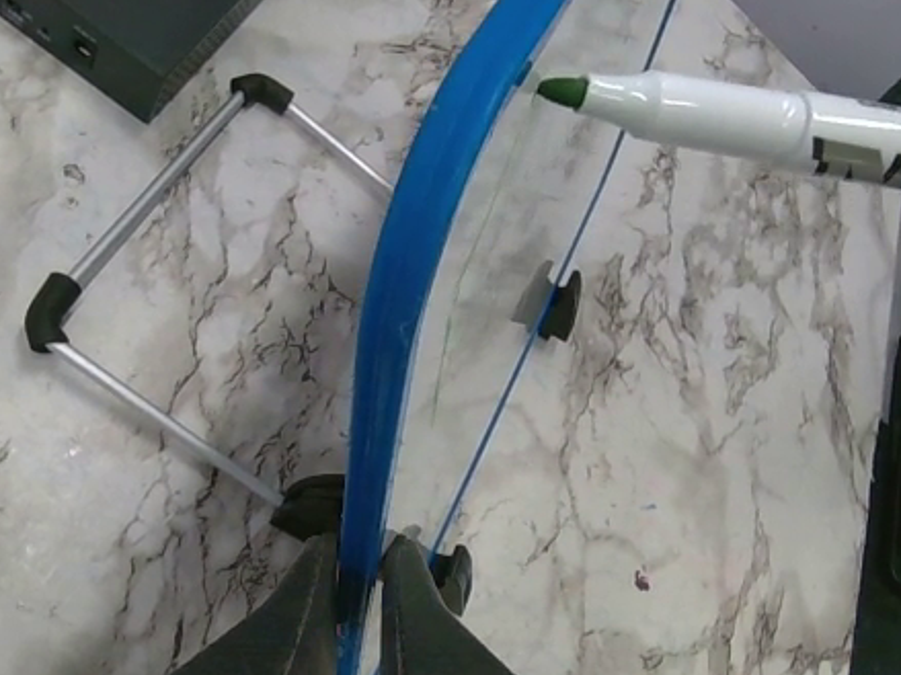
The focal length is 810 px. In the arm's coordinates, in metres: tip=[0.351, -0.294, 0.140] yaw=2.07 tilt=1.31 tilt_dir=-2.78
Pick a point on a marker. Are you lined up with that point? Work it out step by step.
Marker: at (797, 130)
Going straight down, the gripper lands at: (196, 654)
Error right in the picture: about 0.017 m
Error up in the picture: about 0.035 m
Picture right, in the arm's axes = (cos(yaw), sin(yaw)) = (cos(2.07), sin(2.07)) = (-0.479, 0.878)
Picture up, in the arm's axes = (-sin(yaw), cos(yaw)) = (-0.878, -0.479)
Move = error right * picture right + error up * picture up = 0.017 * (-0.479, 0.878) + 0.035 * (-0.878, -0.479) = (-0.039, -0.002) m
Goal = tip + move = (0.351, -0.294) + (-0.039, -0.002) = (0.312, -0.296) m
Length of the move = sqrt((-0.039)^2 + (-0.002)^2) = 0.039 m
Lined up (within 0.02 m)? 0.039 >= 0.02, so no
